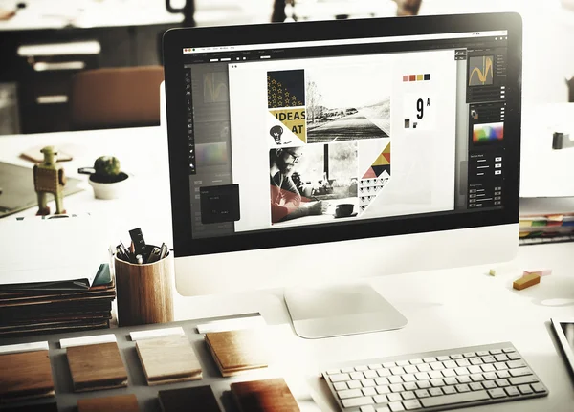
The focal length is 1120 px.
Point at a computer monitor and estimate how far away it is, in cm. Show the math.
Pixel: (342, 157)
Edge pixels: (172, 191), (519, 119)
Span in pixels = √((519 − 172)² + (191 − 119)²) = 354 px
True span ≈ 53.5 cm
Distance = focal length × true span / span in pixels = 1120 × 53.5 / 354 = 169.3 cm
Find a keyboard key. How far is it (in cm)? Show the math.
Pixel: (454, 399)
Edge pixels: (421, 402), (488, 395)
Span in pixels = √((488 − 421)² + (402 − 395)²) = 67 px
True span ≈ 9.1 cm
Distance = focal length × true span / span in pixels = 1120 × 9.1 / 67 = 152.1 cm
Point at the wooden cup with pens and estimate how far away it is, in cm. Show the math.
Pixel: (143, 282)
Edge pixels: (138, 228), (146, 323)
Span in pixels = √((146 − 138)² + (323 − 228)²) = 95 px
True span ≈ 14.4 cm
Distance = focal length × true span / span in pixels = 1120 × 14.4 / 95 = 169.8 cm
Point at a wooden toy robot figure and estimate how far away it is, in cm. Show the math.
Pixel: (49, 182)
Edge pixels: (48, 146), (49, 213)
Span in pixels = √((49 − 48)² + (213 − 146)²) = 67 px
True span ≈ 12.0 cm
Distance = focal length × true span / span in pixels = 1120 × 12.0 / 67 = 200.6 cm
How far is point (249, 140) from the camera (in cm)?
164.0
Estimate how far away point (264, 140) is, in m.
1.65
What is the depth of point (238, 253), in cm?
166.9
